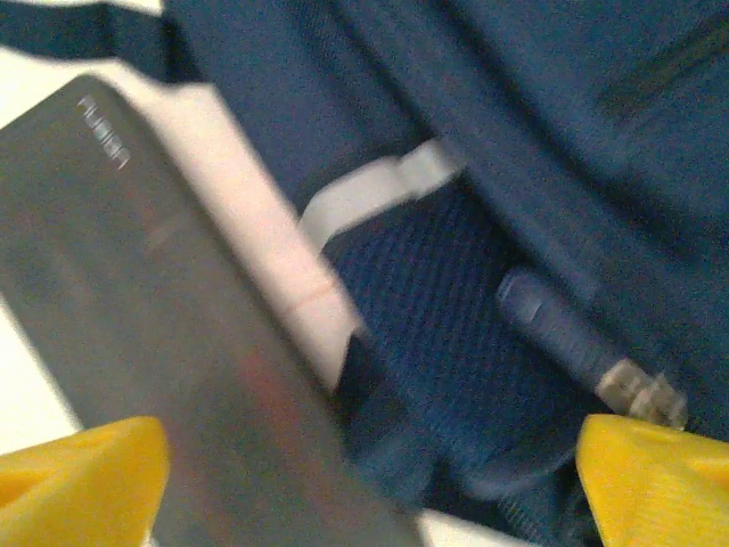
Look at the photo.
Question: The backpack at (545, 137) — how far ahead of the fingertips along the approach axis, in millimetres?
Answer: About 38 mm, forward only.

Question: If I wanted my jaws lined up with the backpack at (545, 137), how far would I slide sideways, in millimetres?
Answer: 39 mm right or so.

